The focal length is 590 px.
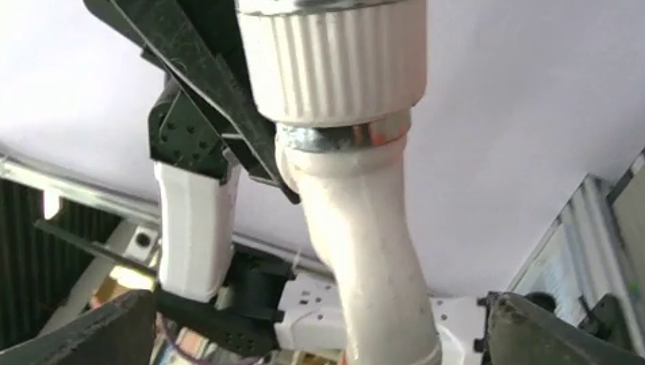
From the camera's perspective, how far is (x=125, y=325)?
12.8 centimetres

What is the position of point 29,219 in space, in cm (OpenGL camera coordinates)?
(-186.7, -23.9, -372.2)

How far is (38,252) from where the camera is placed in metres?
3.91

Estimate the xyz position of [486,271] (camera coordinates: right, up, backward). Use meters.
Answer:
(0.255, -0.138, -0.900)

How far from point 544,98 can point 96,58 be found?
0.59 m

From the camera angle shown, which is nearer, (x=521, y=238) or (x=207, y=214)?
(x=207, y=214)

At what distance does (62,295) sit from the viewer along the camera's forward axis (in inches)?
167.77

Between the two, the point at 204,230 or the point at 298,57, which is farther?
the point at 204,230

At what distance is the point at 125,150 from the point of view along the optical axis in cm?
89.2

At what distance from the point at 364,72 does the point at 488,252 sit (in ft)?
2.71

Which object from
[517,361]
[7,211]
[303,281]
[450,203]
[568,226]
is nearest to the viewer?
[517,361]

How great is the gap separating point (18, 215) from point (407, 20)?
3.99 metres

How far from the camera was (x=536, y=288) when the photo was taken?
80.4cm

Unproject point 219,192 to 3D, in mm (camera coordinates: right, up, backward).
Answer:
(-76, -8, -434)

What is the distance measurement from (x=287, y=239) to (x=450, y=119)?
0.31 metres

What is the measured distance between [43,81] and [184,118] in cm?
57.4

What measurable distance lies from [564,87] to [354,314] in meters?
0.68

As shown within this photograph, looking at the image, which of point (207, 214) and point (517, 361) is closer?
point (517, 361)

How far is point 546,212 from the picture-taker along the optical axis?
820mm

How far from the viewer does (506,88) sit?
73.0 cm

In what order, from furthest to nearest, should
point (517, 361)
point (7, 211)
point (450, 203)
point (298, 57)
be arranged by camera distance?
1. point (7, 211)
2. point (450, 203)
3. point (517, 361)
4. point (298, 57)

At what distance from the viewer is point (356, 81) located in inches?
3.88

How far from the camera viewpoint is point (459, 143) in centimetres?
78.4
